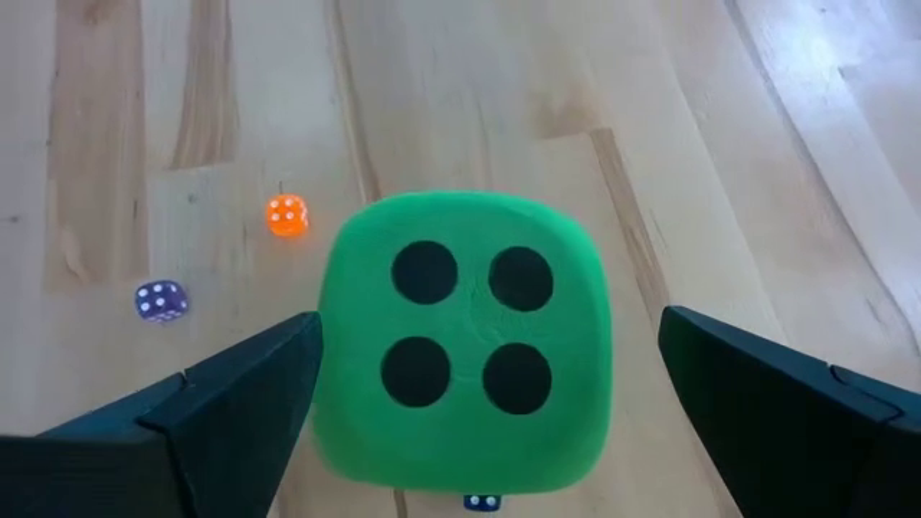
Looking at this photo, which side of the orange die near column 285, row 209 holds the green die near column 462, row 407, left or right?
(A) left (B) right
Answer: B
If the orange die near column 285, row 209 gets picked up only if it is not farther from the camera than the green die near column 462, row 407, does the orange die near column 285, row 209 get picked up?
(A) no (B) yes
Answer: A
Which of the green die near column 462, row 407 or the orange die near column 285, row 209 could the wrist camera touch with a shorter straight move?
(A) the orange die (B) the green die
Answer: B
If a robot that mixes up left and right were told to grab the one on the right in this view, which of the green die near column 462, row 407 or the orange die near column 285, row 209 would it grab?
(A) the green die (B) the orange die
Answer: B
